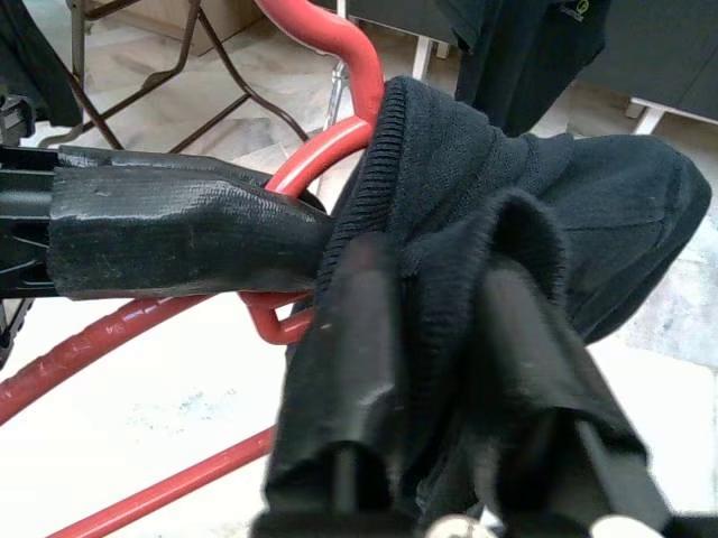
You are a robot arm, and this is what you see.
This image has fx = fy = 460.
Depth order question: does the garment at [505, 168] come after the surface at [436, 354] going away from the camera? True or false?
True.
Is the surface at [360, 132] farther from the camera than the surface at [239, 516], or is it the other way around?
The surface at [239, 516].
Next: the surface at [24, 210] or the surface at [38, 87], which is closer to the camera?
The surface at [24, 210].
Which is nearer in depth, the surface at [697, 263] or the surface at [644, 181]?
The surface at [644, 181].
Q: distance between the garment at [505, 168] and the surface at [697, 263] (millimetres)?
About 1184 millimetres.
